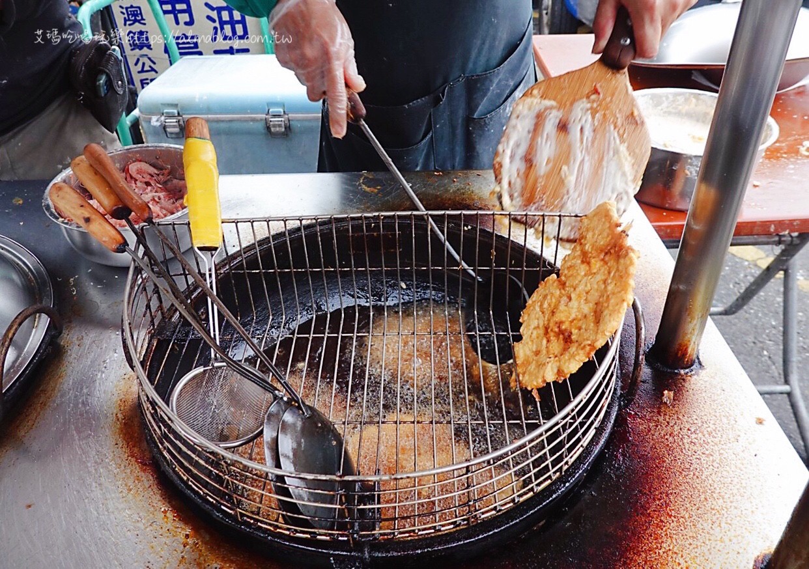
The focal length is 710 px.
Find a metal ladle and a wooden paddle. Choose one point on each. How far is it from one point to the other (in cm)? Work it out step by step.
Metal ladle: at (296, 408), depth ~ 69.4 cm
Wooden paddle: at (576, 138), depth ~ 84.3 cm
Difference in the image plane ~ 42.8 cm
Depth difference = 84.3 - 69.4 = 14.9 cm
Straight-line distance = sqrt(difference in the image plane**2 + depth difference**2) = sqrt(42.8**2 + 14.9**2) = 45.3 cm
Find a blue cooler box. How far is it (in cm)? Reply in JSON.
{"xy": [236, 111], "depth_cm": 155.0}
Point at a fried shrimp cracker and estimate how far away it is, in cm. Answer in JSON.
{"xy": [577, 303], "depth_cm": 73.4}
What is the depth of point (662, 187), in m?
1.094
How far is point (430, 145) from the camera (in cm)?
120.1
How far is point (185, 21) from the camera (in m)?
2.083
